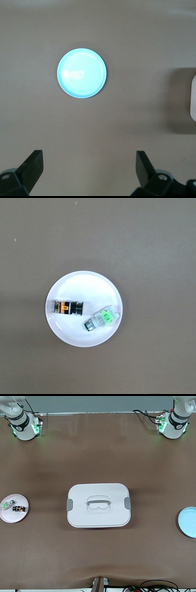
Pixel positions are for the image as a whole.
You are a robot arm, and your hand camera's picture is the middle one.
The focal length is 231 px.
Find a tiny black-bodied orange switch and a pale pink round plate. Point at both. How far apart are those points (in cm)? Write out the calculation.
Tiny black-bodied orange switch: pixel (68, 307), depth ≈ 53.4 cm
Pale pink round plate: pixel (112, 290), depth ≈ 55.0 cm
Gap across the image ≈ 11.2 cm
Depth gap = 55.0 − 53.4 = 1.6 cm
Total distance = √(gap across the image² + depth gap²) = √(11.2² + 1.6²) = 11.3 cm
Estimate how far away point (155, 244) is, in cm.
53.7
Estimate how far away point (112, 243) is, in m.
0.54
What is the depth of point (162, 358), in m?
0.58
